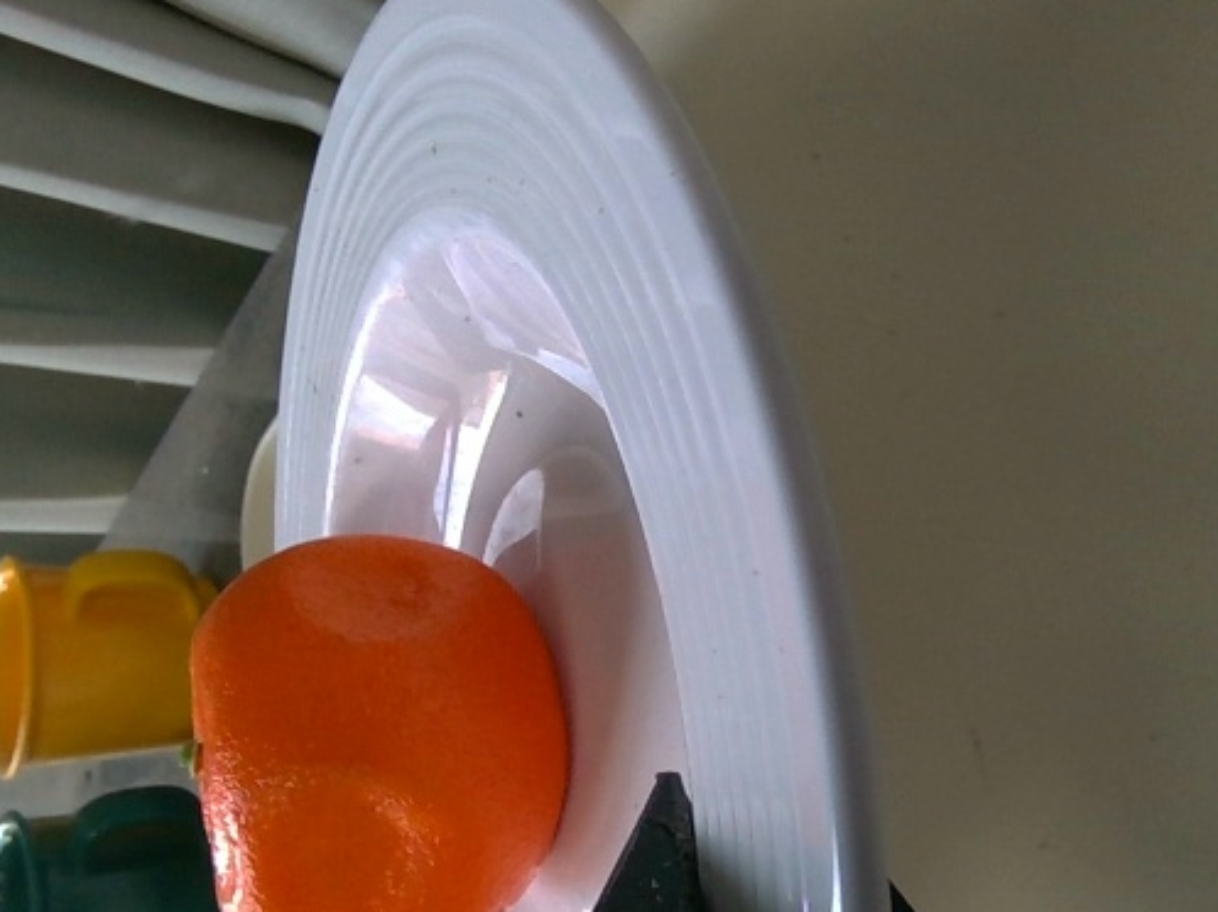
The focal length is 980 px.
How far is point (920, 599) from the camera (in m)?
0.14
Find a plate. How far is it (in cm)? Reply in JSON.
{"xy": [537, 381], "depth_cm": 15.9}
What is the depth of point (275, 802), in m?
0.14
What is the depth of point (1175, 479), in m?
0.12
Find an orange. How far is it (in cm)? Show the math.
Location: (378, 719)
Edges: (200, 779), (565, 718)
Apparent size = √((565 - 200)² + (779 - 718)²) = 370 px
Physical size ≈ 5.5 cm
Depth = focal length · physical size / apparent size = 980 · 5.5 / 370 = 14.6 cm
